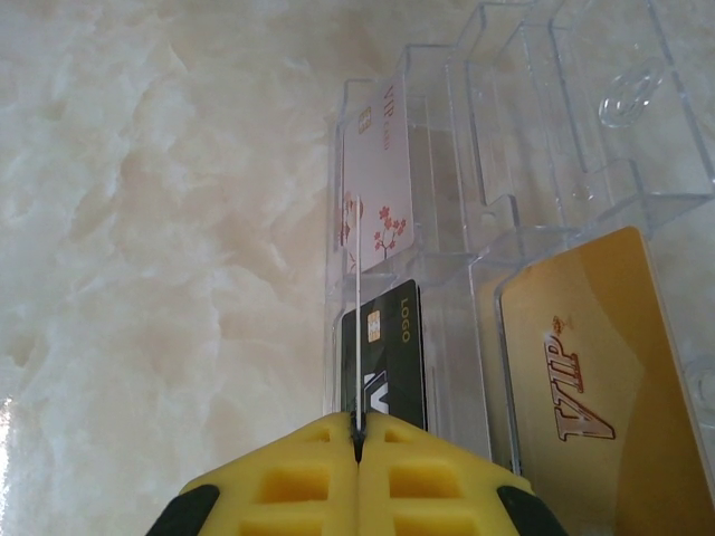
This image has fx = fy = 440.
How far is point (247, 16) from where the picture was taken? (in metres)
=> 0.256 m
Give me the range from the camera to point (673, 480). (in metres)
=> 0.092 m
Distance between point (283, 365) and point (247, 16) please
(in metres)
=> 0.206 m
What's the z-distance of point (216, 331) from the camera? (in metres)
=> 0.186 m
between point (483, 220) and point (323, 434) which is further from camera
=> Point (483, 220)
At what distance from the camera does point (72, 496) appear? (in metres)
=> 0.158 m
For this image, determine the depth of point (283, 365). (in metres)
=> 0.184 m
